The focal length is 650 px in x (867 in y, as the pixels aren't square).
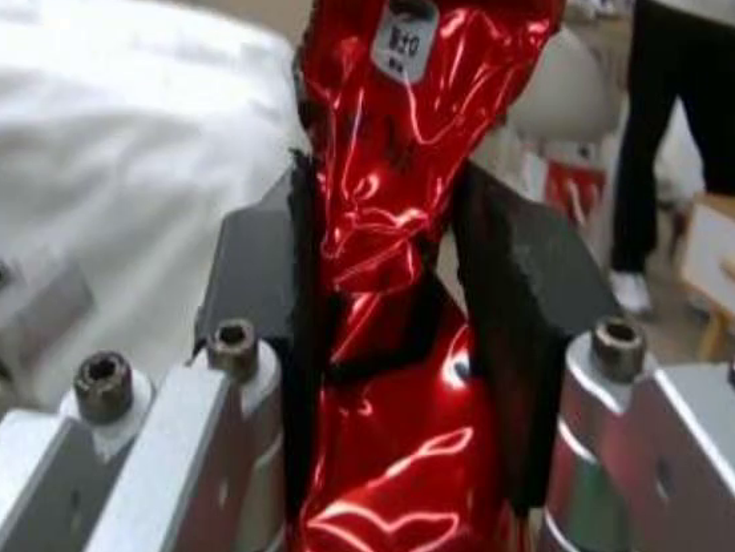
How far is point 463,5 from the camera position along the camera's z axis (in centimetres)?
11.1

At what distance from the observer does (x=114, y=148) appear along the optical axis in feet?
1.586

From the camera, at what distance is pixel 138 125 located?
494mm

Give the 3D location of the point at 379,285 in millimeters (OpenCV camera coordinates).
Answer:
(2, 1, 107)

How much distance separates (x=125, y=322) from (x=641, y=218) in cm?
198.5

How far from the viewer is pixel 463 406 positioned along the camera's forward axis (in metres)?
0.106

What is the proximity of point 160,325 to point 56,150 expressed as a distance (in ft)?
0.441

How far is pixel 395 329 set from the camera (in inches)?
4.19

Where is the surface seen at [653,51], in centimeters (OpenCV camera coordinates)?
(88.1, -52.6, 202.7)

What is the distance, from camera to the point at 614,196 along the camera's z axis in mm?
2195

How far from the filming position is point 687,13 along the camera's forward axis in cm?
196.8

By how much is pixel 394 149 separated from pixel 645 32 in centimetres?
218.4

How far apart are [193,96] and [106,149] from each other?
3.38 inches

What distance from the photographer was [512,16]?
112 millimetres

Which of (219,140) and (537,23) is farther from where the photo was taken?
(219,140)

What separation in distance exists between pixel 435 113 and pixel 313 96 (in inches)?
0.85

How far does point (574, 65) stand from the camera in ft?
8.513

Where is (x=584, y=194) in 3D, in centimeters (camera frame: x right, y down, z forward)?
(75.1, -21.8, 230.3)

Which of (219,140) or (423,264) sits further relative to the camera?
(219,140)

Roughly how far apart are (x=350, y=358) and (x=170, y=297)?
0.371 metres
